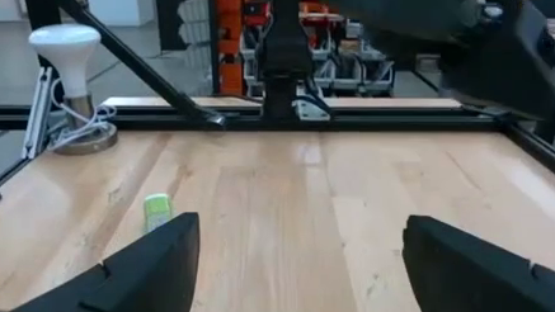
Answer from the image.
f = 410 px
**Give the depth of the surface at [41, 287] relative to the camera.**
345 mm.

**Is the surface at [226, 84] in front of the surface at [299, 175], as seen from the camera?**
No.

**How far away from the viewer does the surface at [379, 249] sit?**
402 mm.

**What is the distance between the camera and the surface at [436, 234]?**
91 mm.

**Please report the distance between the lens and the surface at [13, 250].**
388 mm.

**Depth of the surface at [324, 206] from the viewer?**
473 mm.

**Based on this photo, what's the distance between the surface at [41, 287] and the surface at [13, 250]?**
72 mm.

